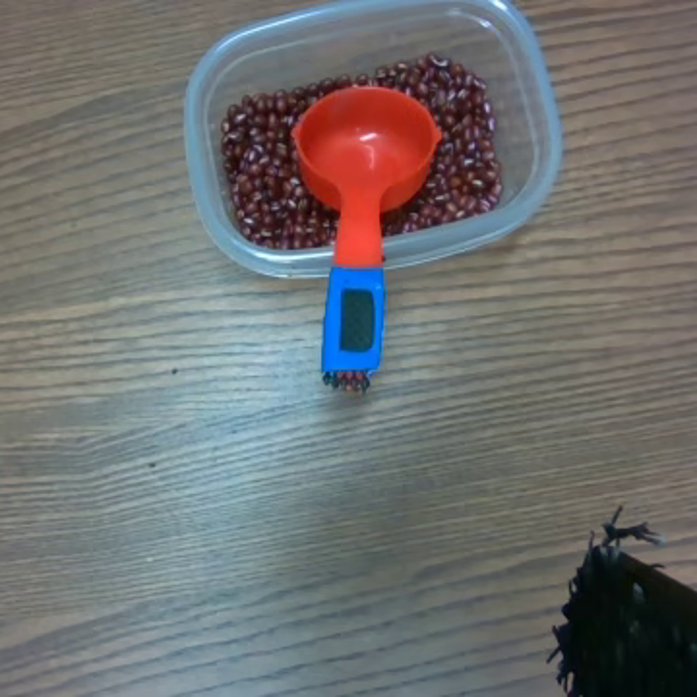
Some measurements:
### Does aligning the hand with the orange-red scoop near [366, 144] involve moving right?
Yes

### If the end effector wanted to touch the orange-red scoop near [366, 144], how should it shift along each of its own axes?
Right by 4.5 centimeters, up by 3.2 centimeters and forward by 26.0 centimeters

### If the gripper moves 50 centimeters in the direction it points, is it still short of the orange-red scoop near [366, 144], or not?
No

